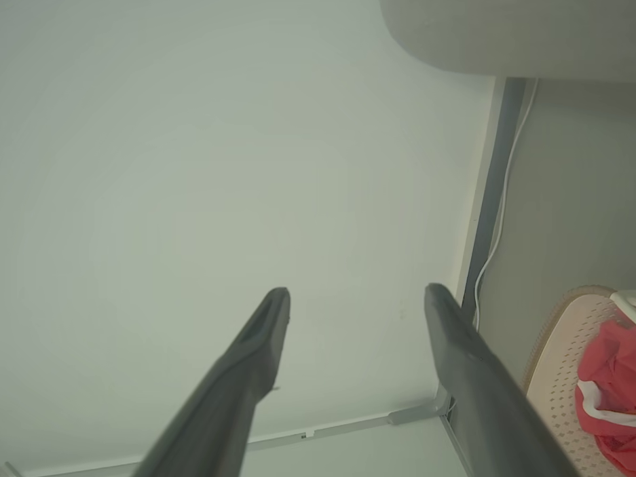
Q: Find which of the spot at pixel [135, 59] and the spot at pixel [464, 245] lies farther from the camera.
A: the spot at pixel [464, 245]
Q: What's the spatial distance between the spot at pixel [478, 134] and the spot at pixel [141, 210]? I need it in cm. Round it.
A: approximately 67 centimetres
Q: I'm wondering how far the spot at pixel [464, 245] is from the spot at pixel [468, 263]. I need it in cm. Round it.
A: approximately 5 centimetres
